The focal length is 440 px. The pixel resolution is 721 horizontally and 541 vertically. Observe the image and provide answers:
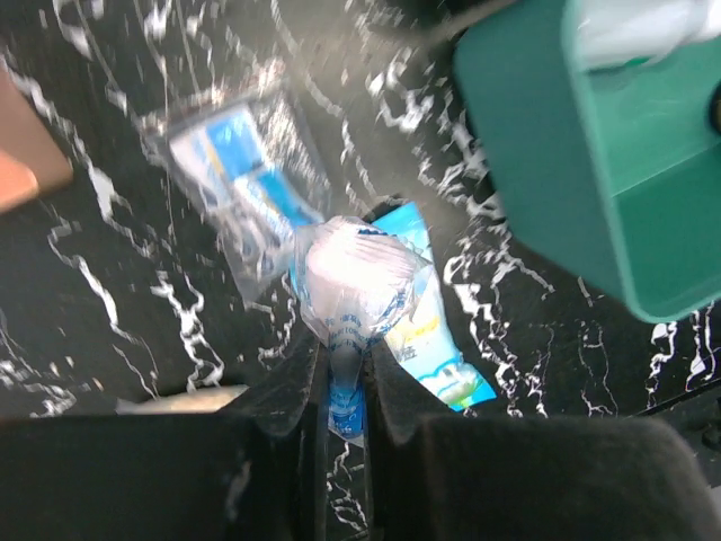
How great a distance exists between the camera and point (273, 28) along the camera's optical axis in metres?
0.25

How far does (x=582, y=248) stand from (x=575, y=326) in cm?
15.9

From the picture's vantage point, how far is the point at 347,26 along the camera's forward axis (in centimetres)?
25.1

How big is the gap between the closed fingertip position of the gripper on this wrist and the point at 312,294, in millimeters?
33

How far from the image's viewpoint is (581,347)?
0.36m

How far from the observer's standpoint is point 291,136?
10.50 inches

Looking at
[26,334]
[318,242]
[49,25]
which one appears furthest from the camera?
[26,334]

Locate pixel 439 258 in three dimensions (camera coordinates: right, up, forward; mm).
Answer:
(61, 11, 310)

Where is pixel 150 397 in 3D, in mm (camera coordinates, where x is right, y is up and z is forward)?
(-143, -88, 312)

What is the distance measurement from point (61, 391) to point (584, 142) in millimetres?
343

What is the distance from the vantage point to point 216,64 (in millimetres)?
247

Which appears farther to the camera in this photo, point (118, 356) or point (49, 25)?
point (118, 356)

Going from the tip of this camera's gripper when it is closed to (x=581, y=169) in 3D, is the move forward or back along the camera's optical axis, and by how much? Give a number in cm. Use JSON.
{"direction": "forward", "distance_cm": 3.3}

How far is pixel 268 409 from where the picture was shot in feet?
0.25

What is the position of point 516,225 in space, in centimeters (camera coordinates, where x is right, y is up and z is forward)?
(10.7, 3.1, 28.9)

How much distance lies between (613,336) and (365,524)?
14.08 inches

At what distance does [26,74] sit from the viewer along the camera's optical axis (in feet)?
0.77

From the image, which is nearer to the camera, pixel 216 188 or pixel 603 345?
pixel 216 188

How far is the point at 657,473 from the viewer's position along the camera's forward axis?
31 millimetres

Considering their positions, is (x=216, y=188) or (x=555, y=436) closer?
(x=555, y=436)

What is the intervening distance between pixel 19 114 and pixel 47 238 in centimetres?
7.3

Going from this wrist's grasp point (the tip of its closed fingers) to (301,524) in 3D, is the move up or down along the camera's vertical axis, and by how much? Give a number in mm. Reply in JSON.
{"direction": "down", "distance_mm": 17}

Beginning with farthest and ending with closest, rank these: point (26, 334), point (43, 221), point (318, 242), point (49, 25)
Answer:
point (26, 334) > point (43, 221) > point (49, 25) > point (318, 242)

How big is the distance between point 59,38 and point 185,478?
28.3cm

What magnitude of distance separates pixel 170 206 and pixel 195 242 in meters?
0.03

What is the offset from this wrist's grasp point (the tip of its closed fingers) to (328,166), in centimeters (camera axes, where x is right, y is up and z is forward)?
(-1.3, 8.6, 12.7)

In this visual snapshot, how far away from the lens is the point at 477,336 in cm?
33.8
